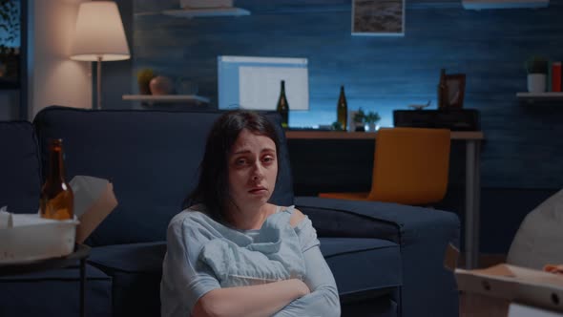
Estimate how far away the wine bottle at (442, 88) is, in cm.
452.3
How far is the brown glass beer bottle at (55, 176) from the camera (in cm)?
133.0
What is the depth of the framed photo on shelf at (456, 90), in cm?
452.3
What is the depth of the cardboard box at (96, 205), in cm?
140.1
